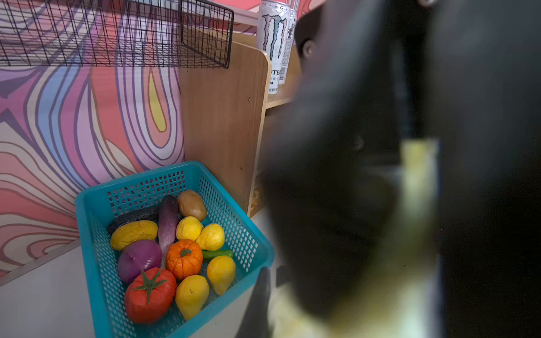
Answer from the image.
Query: Find a tomato. Give the pixel, then the depth in mm.
Result: [150, 295], 337 mm
Query: What's the distance from my viewpoint to the potato at [192, 204], in mm? Roughly is fine. Use a full sentence.
Result: By my estimate, the potato at [192, 204] is 512 mm from the camera.
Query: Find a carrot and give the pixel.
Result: No carrot in view, so I can't say.
Query: Kindly provide the distance between the surface at [60, 276] and the surface at [101, 173]. Use mm. Roughly is fine. Use a full sentence.
Result: The distance separating the surface at [60, 276] and the surface at [101, 173] is roughly 194 mm.
Query: Work out how far the eggplant at [167, 219] is from the surface at [41, 59]. Use mm. Roughly is fine. Use a full sentence.
Result: Measured in 3D, the distance from the eggplant at [167, 219] to the surface at [41, 59] is 339 mm.
Query: From the camera, how far is the surface at [37, 268], in mm? Roughly is fine. Use a full sentence.
Result: The surface at [37, 268] has a depth from the camera of 399 mm.
